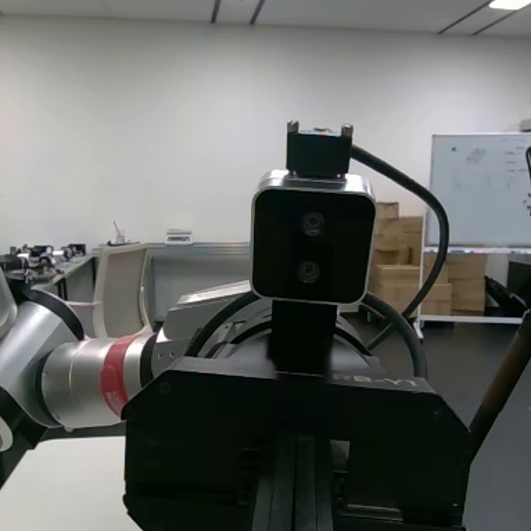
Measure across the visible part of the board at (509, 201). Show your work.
True span ≈ 90.5 cm
Opposite edges: (509, 133), (509, 247)
Apparent span = 247 - 133 = 114 px
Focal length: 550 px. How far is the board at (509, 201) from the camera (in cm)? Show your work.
Distance = focal length · true span / apparent span = 550 · 90.5 / 114 = 436.6 cm
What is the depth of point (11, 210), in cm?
478.7
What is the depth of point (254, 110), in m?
4.933
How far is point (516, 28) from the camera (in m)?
4.992
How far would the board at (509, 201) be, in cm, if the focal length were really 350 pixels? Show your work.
Distance = focal length · true span / apparent span = 350 · 90.5 / 114 = 277.9 cm
